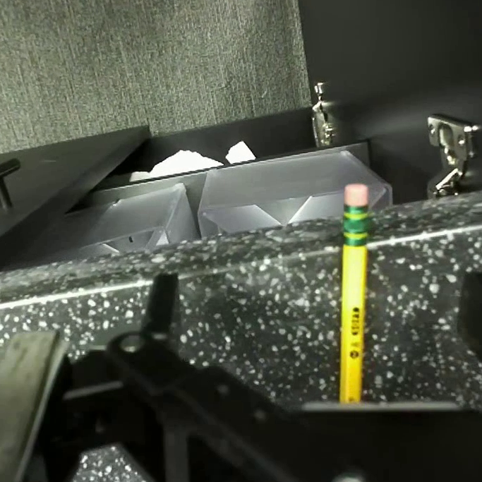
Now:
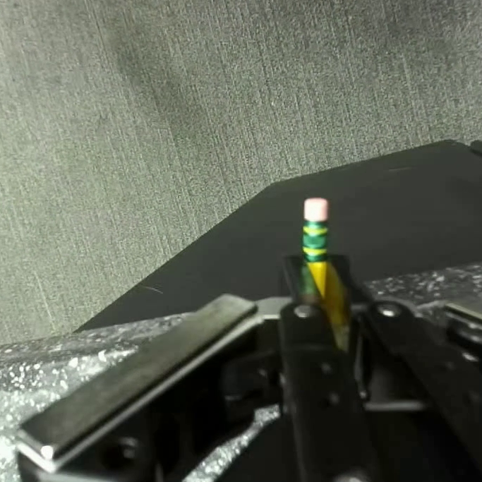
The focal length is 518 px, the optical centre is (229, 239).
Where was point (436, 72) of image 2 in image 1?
[149, 57]
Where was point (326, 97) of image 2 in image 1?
[49, 72]
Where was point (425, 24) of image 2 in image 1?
[138, 9]
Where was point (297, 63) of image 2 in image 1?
[18, 33]
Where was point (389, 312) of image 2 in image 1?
on the gripper
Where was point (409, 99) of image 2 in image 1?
[127, 81]
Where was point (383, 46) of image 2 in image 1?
[101, 27]
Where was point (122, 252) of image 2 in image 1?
out of view
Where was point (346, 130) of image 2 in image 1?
[71, 106]
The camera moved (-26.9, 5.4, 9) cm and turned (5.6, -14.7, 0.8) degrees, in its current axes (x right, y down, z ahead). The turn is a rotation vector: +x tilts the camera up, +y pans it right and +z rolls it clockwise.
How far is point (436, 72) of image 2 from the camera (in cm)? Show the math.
In image 1: (149, 57)
Lens distortion: small
Without the rotation = (149, 57) rotated by (-5.6, 14.7, -0.8) degrees = (281, 114)
Parallax in x = 281 - 436 = -155 px
Pixels from centre = 281 - 229 = 52 px
Depth = (focal length * move right - pixels from centre * move ahead) / parallax = (518 * (-26.9) - 52 * 9) / (-155) = (-13934.2 - 468) / (-155) = -14402.2 / (-155) = 92.9 cm
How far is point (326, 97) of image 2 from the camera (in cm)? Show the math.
In image 1: (49, 72)
Lens distortion: small
Without the rotation = (49, 72) rotated by (-5.6, 14.7, -0.8) degrees = (190, 135)
Parallax in x = 190 - 326 = -136 px
Pixels from centre = 190 - 229 = -39 px
Depth = (focal length * move right - pixels from centre * move ahead) / parallax = (518 * (-26.9) - (-39) * 9) / (-136) = (-13934.2 - (-351)) / (-136) = -13583.2 / (-136) = 99.9 cm
